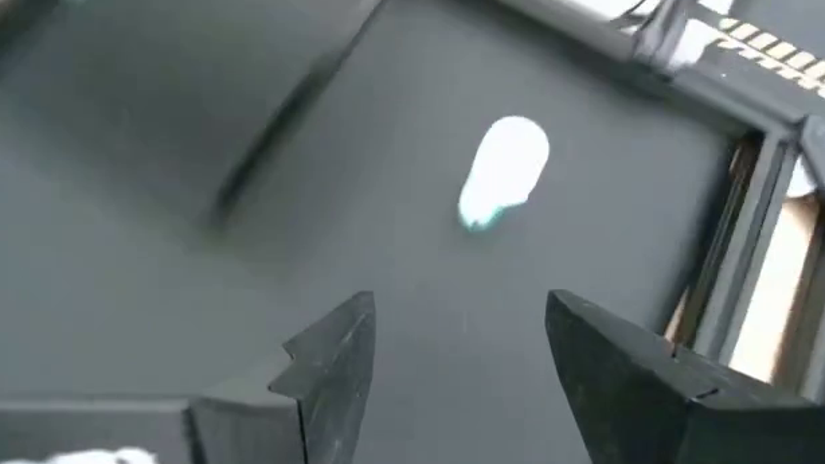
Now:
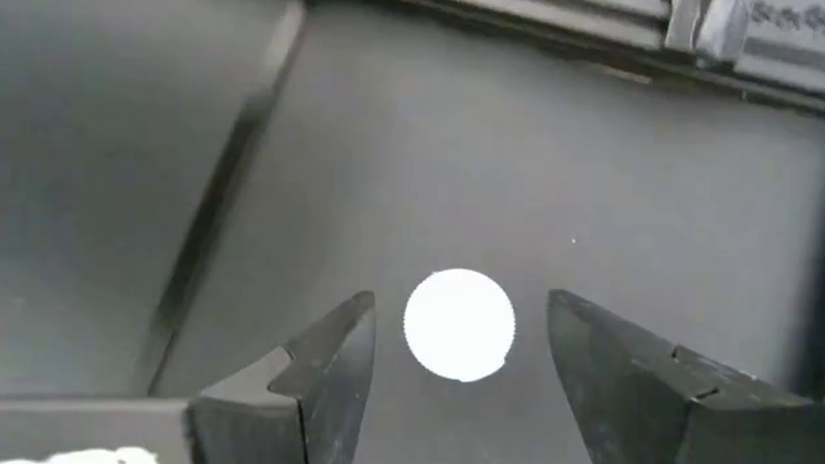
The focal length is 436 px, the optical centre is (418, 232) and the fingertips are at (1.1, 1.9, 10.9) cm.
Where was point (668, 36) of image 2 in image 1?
[636, 52]
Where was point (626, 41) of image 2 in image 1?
[606, 52]
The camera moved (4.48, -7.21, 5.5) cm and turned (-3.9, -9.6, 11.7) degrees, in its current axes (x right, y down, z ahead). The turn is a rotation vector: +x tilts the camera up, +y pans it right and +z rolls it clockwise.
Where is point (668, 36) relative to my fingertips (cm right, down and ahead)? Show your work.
Same point in image 1: (636, 52)
Lens distortion: small
Corrected for the turn = (636, 52) rotated by (3.9, 9.6, -11.7) degrees = (694, -59)
Shift in y = -59 − 36 = -95 px
Pixels from centre = -59 − 232 = -291 px
Depth = (focal length × move down − pixels from centre × move ahead) ÷ shift = (436 × (-7.21) − (-291) × 5.5) ÷ (-95) = (-3143.56 − (-1600.5)) ÷ (-95) = -1543.06 ÷ (-95) = 16.2 cm
Right of the camera ≈ 9.4 cm
Down from the camera ≈ -7.4 cm
From the fingertips = (right, down, depth) − fingertips = (9.4, -7.4, 16.2) − (1.1, 1.9, 10.9) = (8.3, -9.3, 5.3) cm
Between the fingers? no
